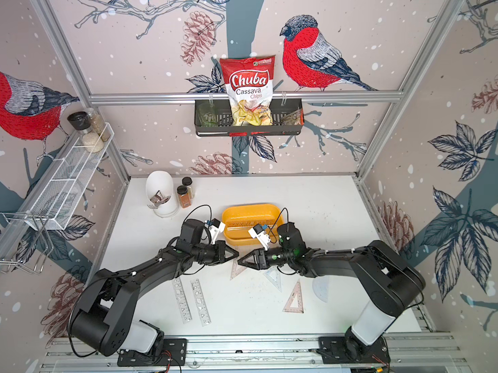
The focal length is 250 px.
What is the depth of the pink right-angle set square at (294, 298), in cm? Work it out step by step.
Endpoints: (293, 312), (296, 284)
True span ~ 9.4 cm
Apparent span = sqrt((296 - 293)**2 + (312 - 284)**2) = 28 px
Distance from the camera = focal length * true span / apparent span = 250 * 9.4 / 28 = 83.9 cm
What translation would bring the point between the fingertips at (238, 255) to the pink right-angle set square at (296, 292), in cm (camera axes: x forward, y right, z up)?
2.4, 20.5, -13.7
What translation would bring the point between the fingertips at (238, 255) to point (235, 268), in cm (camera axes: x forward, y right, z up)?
-1.9, -1.0, -4.1
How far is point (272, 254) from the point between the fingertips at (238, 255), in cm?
11.9
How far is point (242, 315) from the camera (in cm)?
81.9
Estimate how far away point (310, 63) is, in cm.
88.8
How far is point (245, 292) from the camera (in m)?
0.863
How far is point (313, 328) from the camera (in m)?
0.795
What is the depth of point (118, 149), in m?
1.150
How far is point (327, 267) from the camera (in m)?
0.624
